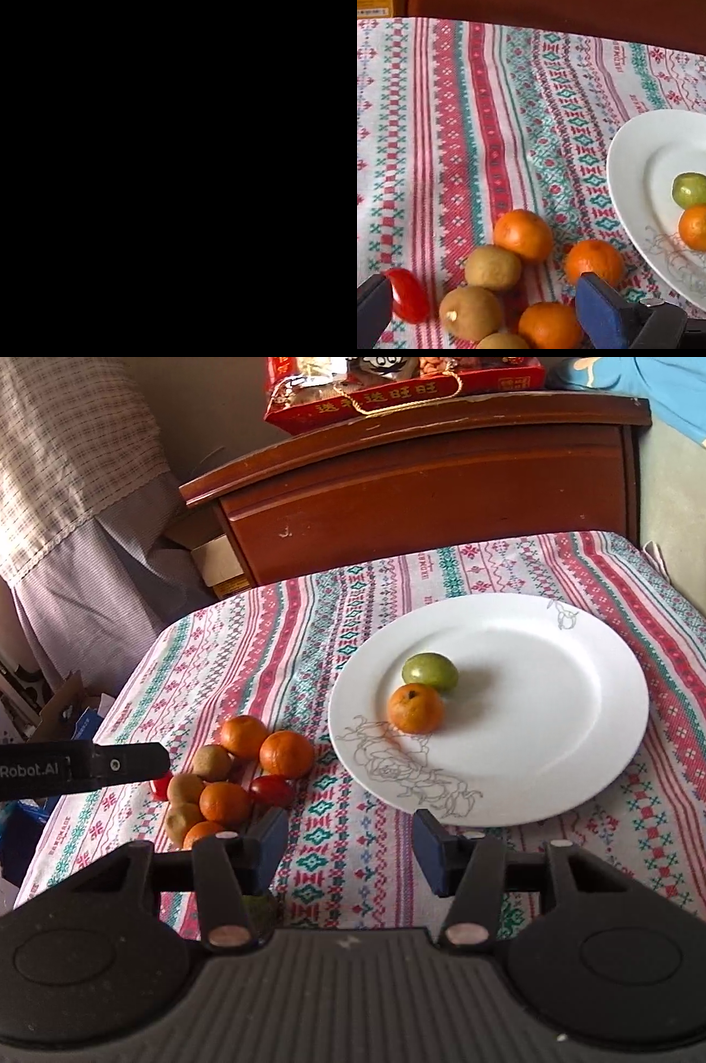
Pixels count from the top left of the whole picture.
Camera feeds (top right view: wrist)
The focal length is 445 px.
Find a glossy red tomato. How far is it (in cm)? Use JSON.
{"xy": [408, 295], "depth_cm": 20.7}
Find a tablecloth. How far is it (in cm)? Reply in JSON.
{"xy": [366, 134], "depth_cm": 29.7}
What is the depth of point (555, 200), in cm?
28.4
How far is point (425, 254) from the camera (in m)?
0.243
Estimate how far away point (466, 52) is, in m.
0.374
